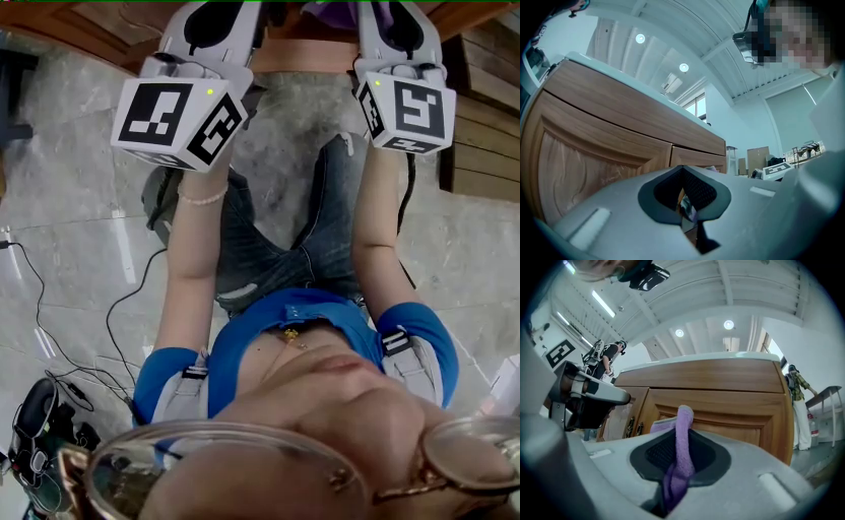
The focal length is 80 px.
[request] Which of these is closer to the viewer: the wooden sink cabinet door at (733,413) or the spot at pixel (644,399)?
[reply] The wooden sink cabinet door at (733,413) is closer.
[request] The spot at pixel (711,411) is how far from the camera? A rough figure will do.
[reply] 4 inches or so.
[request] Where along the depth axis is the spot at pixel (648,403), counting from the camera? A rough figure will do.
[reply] It's roughly 6 inches from the lens.
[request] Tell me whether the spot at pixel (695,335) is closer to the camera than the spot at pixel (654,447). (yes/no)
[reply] no
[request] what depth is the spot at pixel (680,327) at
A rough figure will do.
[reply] The spot at pixel (680,327) sits about 159 inches away.
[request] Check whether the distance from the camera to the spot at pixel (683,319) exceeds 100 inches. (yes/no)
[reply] no
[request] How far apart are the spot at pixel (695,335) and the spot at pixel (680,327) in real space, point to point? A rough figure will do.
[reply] Around 44 inches.
